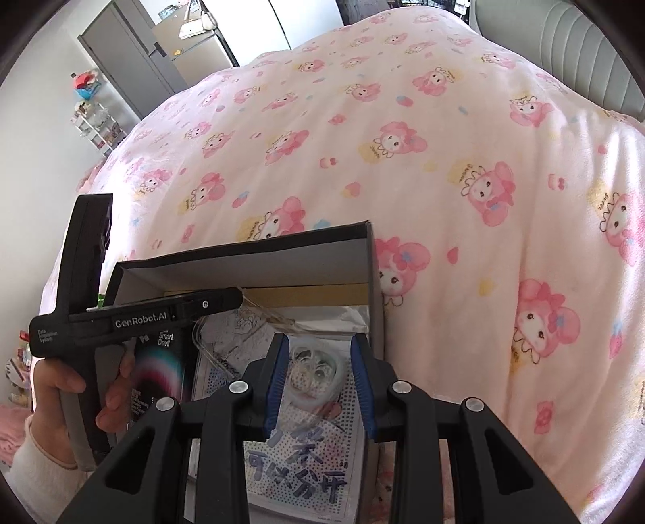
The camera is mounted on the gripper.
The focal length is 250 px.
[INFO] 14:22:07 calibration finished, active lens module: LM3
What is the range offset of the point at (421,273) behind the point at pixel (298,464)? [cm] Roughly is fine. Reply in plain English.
Along the optical axis, the point at (421,273) is offset behind the point at pixel (298,464) by 6 cm.
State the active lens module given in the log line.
LM3
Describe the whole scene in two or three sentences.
A hand holds a black gripper device over an open dark box containing small items in clear plastic. Behind it is a bed covered with a pale pink sheet printed with cartoon characters. A white wall, a grey door and a small shelf are visible in the background.
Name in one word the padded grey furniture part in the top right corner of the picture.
Headboard
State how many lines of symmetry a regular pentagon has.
A regular pentagon has five lines of symmetry.
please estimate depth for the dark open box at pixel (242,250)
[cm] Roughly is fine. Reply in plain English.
The distance from the camera to the dark open box at pixel (242,250) is 18 cm.
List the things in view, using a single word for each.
Bed, bedspread, box, gripper, hand, door, headboard, shelf, wall
